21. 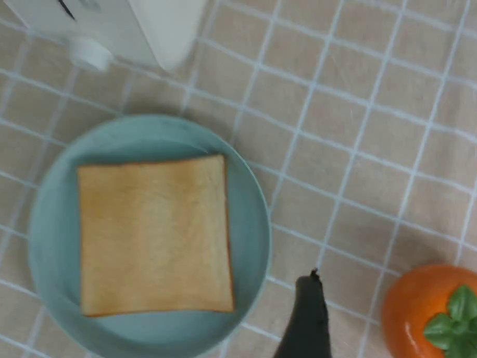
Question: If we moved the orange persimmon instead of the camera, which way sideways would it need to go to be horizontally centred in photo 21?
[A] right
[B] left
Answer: [B] left

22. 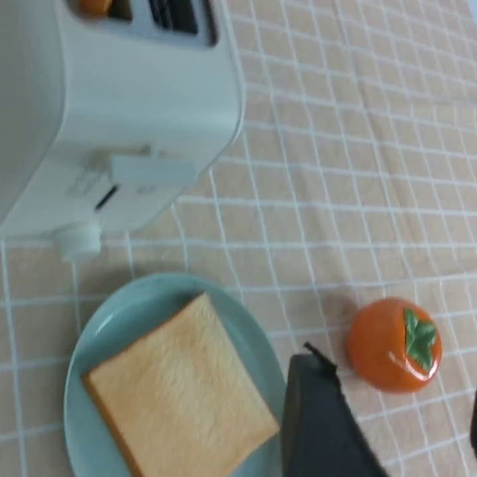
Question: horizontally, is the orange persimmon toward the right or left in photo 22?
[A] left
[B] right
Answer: [B] right

